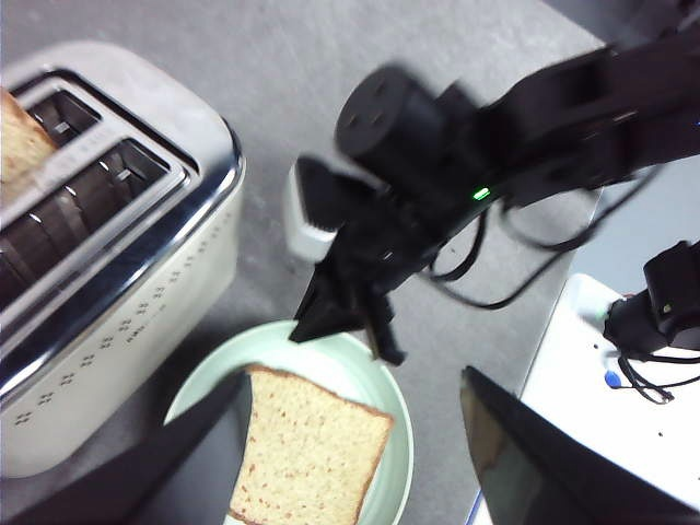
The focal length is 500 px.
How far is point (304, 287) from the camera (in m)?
0.493
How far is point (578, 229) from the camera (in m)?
0.625
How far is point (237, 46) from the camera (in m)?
0.613
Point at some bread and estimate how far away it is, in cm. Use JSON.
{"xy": [314, 445], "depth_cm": 40.3}
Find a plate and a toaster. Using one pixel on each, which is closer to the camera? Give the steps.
Plate: pixel (336, 361), depth ≈ 45.0 cm
Toaster: pixel (120, 237), depth ≈ 27.6 cm
Depths: 27.6 < 45.0
Answer: toaster
